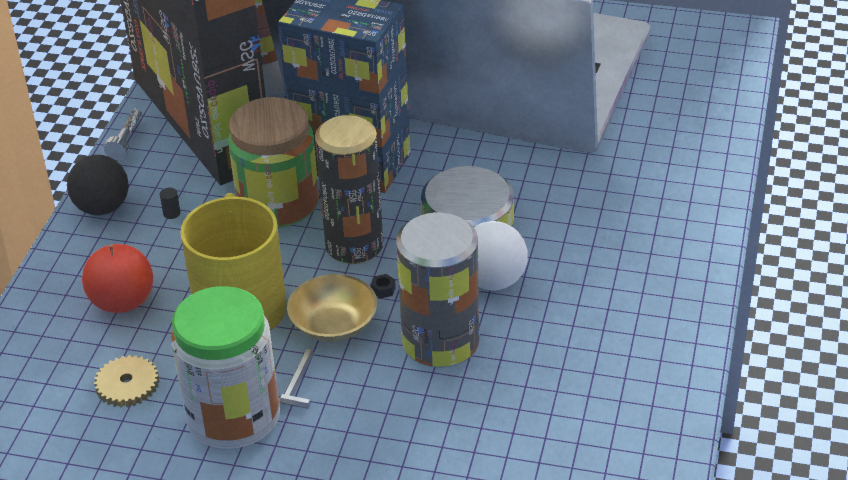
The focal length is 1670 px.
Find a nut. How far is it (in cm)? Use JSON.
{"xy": [383, 282], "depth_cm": 147.8}
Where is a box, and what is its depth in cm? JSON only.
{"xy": [350, 70], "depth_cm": 149.3}
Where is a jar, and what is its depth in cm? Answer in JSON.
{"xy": [275, 157], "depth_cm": 148.7}
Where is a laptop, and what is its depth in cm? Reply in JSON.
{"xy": [513, 66], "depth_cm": 154.4}
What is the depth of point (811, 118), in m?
2.863
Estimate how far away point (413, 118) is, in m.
1.658
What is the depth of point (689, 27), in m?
1.766
